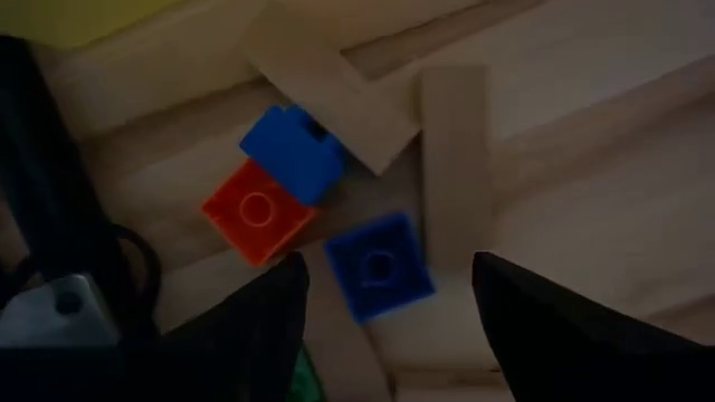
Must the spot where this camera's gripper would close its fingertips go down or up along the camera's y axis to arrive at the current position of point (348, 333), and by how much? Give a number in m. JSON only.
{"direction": "down", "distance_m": 0.035}

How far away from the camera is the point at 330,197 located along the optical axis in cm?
15.4

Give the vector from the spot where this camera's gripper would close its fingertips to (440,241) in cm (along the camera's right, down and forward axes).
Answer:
(2.1, -0.4, 3.2)

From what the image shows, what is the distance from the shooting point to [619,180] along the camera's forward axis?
0.490 ft

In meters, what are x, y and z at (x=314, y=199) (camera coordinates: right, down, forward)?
(-0.016, -0.002, 0.125)

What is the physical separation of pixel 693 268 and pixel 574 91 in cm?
9.1

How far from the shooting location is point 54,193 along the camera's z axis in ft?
0.479

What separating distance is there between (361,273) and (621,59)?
5.32 inches

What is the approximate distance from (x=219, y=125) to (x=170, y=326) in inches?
3.71

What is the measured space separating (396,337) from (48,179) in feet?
0.525

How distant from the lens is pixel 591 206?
0.151 meters

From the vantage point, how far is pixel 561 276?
155 millimetres

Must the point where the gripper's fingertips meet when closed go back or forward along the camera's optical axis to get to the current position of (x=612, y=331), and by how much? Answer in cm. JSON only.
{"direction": "back", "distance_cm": 4.9}

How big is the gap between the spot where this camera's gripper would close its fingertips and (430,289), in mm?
31

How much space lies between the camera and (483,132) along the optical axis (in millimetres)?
138

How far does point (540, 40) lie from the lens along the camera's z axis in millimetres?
145

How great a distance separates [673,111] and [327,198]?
0.146 meters

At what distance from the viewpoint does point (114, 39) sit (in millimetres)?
153

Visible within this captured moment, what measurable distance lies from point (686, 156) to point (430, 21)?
0.119m

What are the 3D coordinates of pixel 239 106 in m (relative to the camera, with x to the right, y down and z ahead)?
(-0.051, -0.042, 0.153)

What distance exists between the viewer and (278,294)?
77 mm

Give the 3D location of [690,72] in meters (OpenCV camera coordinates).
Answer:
(0.133, -0.053, 0.144)
